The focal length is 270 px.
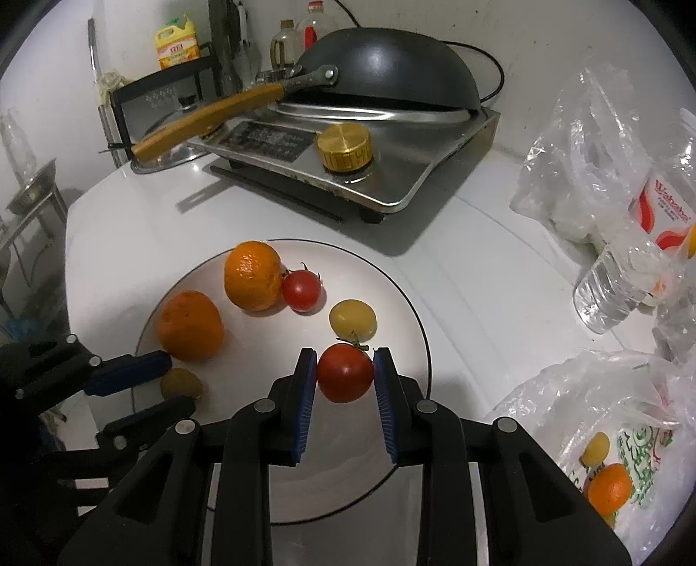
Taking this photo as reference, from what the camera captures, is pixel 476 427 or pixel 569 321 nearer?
pixel 476 427

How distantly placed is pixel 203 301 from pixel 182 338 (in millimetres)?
25

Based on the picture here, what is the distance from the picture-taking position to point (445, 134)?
0.219 m

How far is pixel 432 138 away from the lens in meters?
0.208

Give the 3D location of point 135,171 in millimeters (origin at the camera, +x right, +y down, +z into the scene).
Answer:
(-425, -231, 383)

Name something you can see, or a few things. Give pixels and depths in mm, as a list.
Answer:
- white plate (404, 304): 153 mm
- red tomato (345, 372): 112 mm
- yellow-green fruit (352, 318): 151 mm

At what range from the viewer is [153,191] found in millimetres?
320

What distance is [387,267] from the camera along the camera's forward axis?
0.214 meters

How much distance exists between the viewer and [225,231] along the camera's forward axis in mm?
245

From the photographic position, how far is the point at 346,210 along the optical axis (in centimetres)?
26.0

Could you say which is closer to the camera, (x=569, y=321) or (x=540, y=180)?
(x=569, y=321)

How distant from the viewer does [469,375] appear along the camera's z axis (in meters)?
0.155

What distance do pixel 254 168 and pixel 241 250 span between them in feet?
0.721

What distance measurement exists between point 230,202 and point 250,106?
114 millimetres

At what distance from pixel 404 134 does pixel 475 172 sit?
0.186 m

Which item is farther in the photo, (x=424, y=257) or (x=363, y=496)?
(x=424, y=257)

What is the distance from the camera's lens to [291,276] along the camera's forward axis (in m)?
0.166

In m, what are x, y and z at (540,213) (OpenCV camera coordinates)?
(0.246, -0.089, 0.261)
